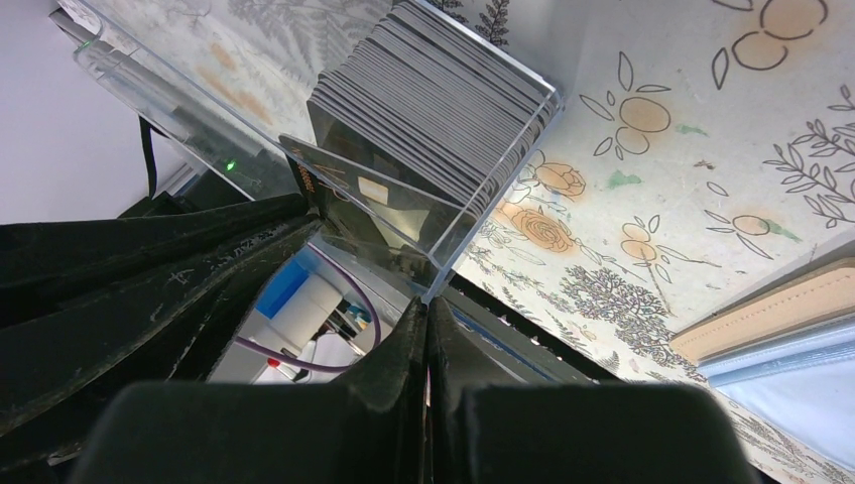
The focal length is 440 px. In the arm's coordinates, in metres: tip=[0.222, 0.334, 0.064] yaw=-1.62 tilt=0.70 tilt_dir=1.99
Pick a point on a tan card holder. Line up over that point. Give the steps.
Tan card holder: at (777, 303)
Where the gripper would land: (522, 180)
Gap right in the picture ≈ 0.086 m
Gap up in the picture ≈ 0.021 m, ignoring height (the point only appears below the landing spot because of the viewpoint)
Picture right, in the arm's axes = (cos(yaw), sin(yaw)) = (cos(-1.62), sin(-1.62)) = (-0.049, -0.999)
Picture up, in the arm's axes = (-sin(yaw), cos(yaw)) = (0.999, -0.049)
Move = gap right × picture right + gap up × picture up = 0.086 × (-0.049, -0.999) + 0.021 × (0.999, -0.049) = (0.017, -0.087) m
New position = tip + move = (0.222, 0.334) + (0.017, -0.087) = (0.239, 0.247) m
Length of the move = √(0.017² + (-0.087)²) = 0.089 m
Lined up to begin with (within 0.02 m)? 0.089 ≥ 0.02, so no
